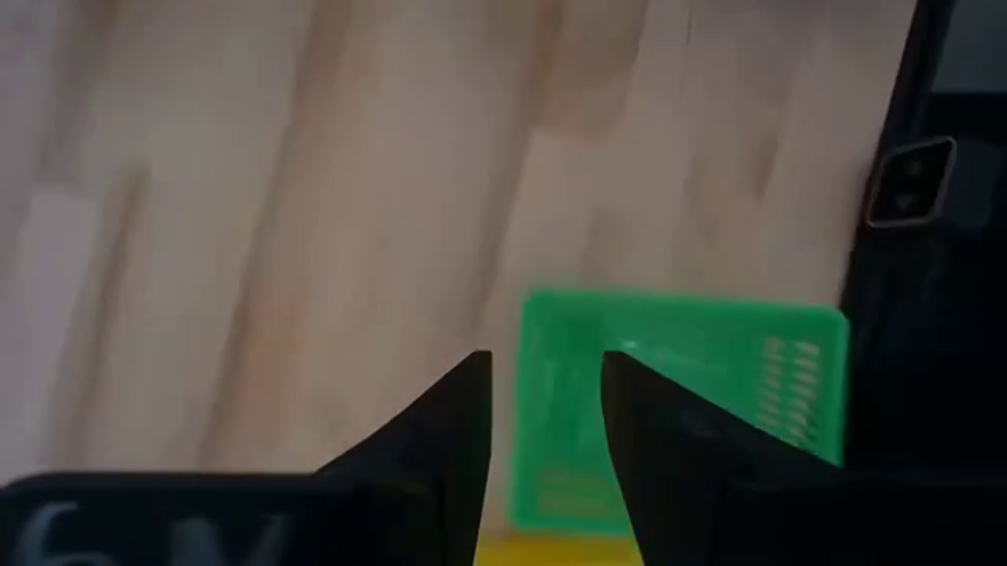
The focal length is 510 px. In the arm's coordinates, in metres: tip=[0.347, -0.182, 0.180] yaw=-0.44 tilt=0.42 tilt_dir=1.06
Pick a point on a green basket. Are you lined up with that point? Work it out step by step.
Green basket: pixel (752, 352)
Going straight down, the gripper lands at: (515, 344)
Offset right in the image ≈ 0.123 m
Offset up in the image ≈ -0.004 m
Image right, in the arm's axes = (cos(yaw), sin(yaw)) = (cos(-0.44), sin(-0.44)) = (0.905, -0.426)
Image up, in the arm's axes = (-sin(yaw), cos(yaw)) = (0.426, 0.905)
Move = offset right × image right + offset up × image up = 0.123 × (0.905, -0.426) + (-0.004) × (0.426, 0.905) = (0.110, -0.056) m
New position = tip + move = (0.347, -0.182) + (0.110, -0.056) = (0.457, -0.238) m
Distance to move = √(0.110² + (-0.056)²) = 0.123 m
Lined up (within 0.02 m)? 0.123 ≥ 0.02, so no
